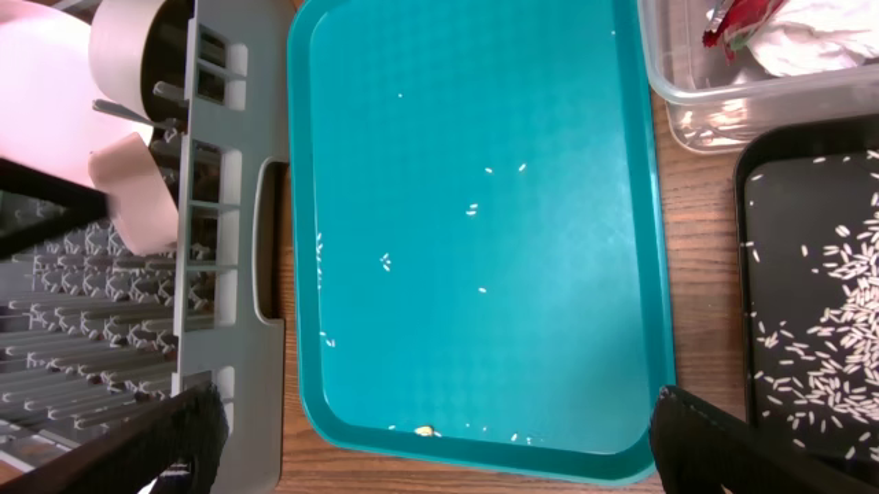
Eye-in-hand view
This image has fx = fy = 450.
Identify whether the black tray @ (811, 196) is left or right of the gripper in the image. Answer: right
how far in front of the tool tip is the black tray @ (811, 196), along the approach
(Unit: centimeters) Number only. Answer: 16.8
